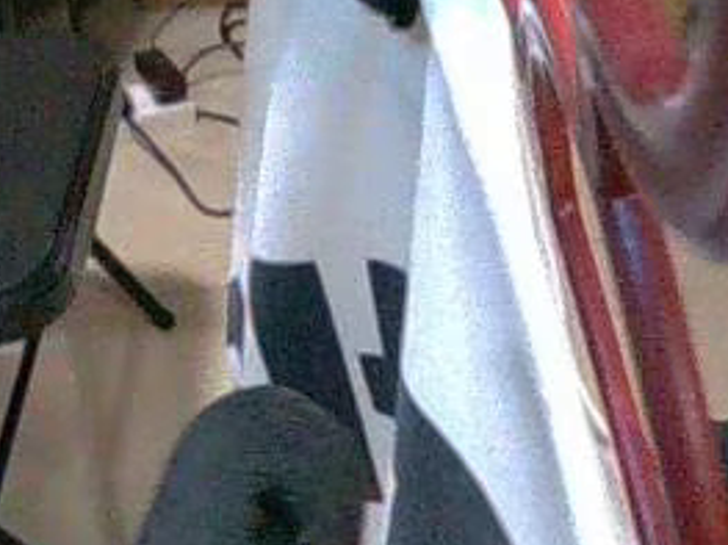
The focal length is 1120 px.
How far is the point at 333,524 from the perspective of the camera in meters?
0.079

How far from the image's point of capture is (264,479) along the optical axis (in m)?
0.080

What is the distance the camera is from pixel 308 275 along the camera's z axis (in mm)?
292

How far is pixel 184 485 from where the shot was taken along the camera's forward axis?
0.278 feet

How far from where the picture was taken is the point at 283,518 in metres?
0.076

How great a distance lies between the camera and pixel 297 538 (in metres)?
0.074

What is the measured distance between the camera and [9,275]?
84.7cm
